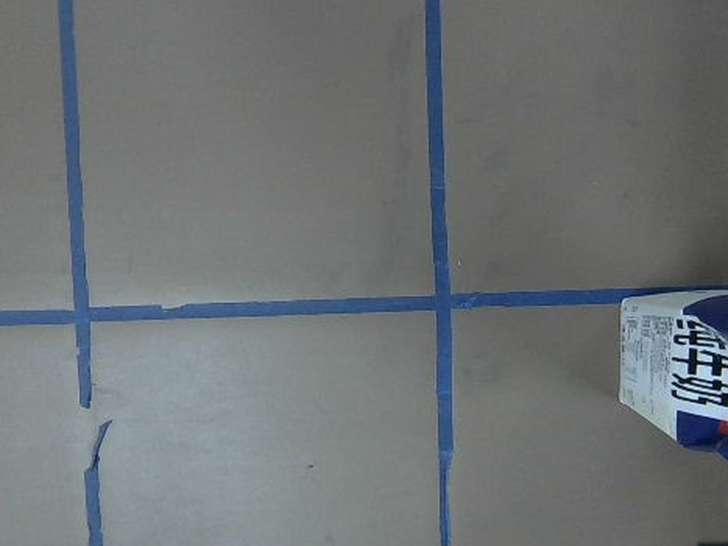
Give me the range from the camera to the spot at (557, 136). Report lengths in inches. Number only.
18.7

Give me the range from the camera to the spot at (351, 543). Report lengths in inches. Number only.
19.5

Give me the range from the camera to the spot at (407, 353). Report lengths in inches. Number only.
19.2

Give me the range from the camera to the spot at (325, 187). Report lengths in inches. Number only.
19.3

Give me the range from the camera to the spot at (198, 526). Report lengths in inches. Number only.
19.8

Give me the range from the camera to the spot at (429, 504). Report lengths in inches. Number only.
19.3

